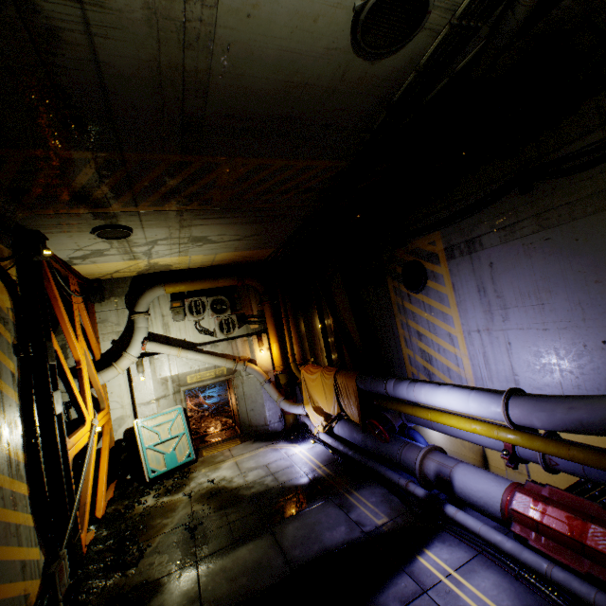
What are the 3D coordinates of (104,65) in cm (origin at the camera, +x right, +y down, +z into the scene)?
(-204, -244, 312)

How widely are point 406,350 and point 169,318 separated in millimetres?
8838

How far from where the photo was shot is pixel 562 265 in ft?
15.7

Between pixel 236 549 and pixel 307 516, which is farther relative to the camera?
pixel 307 516

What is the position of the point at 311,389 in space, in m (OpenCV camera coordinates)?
(0.33, 3.22, 11.26)

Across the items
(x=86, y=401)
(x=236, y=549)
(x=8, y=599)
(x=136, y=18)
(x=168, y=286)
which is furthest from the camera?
(x=168, y=286)

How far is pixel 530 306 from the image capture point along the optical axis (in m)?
5.30

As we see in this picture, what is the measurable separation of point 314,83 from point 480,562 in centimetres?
737

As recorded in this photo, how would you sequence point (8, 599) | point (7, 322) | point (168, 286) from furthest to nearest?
1. point (168, 286)
2. point (7, 322)
3. point (8, 599)

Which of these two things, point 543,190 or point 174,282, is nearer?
point 543,190

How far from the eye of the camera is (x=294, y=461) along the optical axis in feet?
30.9

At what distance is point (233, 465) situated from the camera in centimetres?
1002

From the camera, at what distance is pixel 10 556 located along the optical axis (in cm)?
405

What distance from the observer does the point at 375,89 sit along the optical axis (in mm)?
4215

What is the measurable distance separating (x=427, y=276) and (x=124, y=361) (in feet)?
32.9

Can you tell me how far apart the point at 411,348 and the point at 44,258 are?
8.96 metres

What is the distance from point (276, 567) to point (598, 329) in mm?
6580

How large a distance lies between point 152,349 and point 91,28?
9895 millimetres

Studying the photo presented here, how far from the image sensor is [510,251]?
5465 mm

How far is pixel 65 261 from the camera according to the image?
8.57 m

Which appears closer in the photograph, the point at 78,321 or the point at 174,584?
the point at 174,584

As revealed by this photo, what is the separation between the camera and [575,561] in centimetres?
402
